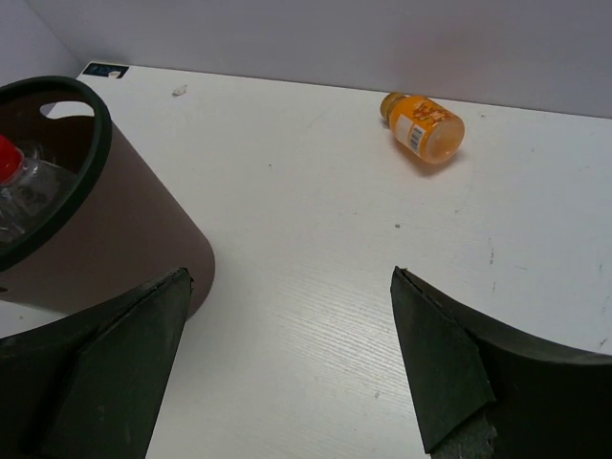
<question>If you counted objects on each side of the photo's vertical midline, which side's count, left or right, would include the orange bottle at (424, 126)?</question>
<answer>right</answer>
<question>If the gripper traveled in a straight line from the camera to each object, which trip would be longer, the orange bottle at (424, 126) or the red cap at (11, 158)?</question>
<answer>the orange bottle</answer>
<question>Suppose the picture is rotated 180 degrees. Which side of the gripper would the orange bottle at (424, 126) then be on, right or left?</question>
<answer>left</answer>
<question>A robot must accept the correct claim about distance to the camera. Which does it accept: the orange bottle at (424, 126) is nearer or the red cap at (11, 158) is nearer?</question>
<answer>the red cap is nearer</answer>
